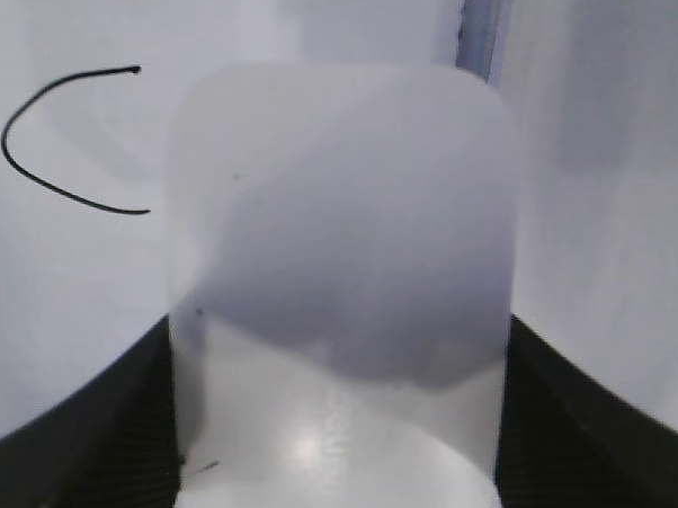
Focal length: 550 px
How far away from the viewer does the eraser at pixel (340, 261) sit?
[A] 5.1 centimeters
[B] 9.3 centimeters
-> B
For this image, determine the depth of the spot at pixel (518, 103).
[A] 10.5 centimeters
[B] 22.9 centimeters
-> B
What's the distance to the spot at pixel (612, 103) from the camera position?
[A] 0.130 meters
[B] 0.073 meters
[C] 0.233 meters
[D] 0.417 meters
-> C
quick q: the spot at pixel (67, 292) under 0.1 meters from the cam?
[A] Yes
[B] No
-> B
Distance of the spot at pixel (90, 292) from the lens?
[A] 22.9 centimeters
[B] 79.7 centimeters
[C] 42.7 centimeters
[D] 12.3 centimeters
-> A
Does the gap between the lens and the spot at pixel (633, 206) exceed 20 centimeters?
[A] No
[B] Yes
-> B
